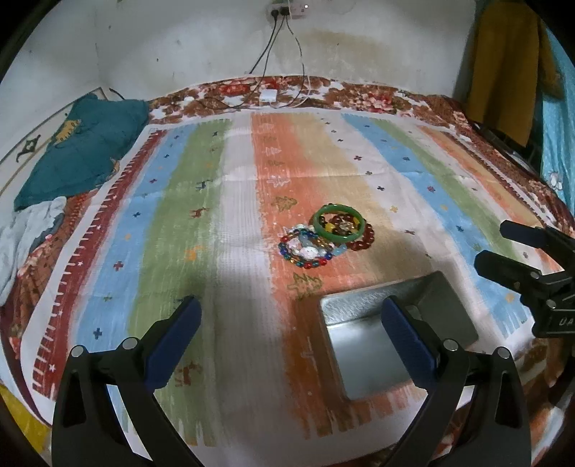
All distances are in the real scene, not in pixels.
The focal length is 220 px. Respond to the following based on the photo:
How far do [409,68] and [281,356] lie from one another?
1409 mm

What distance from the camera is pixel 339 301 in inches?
7.41

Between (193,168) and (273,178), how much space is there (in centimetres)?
18.6

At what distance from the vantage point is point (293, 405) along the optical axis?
163 mm

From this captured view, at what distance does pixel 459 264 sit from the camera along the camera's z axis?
0.274 m

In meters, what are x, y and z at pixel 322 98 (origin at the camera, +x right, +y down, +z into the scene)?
(0.130, -0.576, 0.785)

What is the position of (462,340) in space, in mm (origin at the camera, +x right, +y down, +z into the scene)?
(166, 100, 148)

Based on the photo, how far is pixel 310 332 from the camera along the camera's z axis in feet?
0.724

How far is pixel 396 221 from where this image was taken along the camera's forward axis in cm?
34.3

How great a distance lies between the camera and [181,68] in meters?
0.729

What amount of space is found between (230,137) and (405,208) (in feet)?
1.531

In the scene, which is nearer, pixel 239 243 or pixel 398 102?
pixel 239 243

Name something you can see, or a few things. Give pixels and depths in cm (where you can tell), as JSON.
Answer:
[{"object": "multicoloured bead bracelet", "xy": [304, 252]}, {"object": "green bangle", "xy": [338, 226]}, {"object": "open tin", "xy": [453, 298], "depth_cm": 17.2}]

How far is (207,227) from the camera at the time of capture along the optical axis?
1.041 feet

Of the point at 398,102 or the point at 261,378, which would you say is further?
the point at 398,102

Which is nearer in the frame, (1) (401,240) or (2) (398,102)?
(1) (401,240)

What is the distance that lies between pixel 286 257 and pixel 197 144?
432mm

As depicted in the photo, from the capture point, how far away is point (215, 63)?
0.755 meters
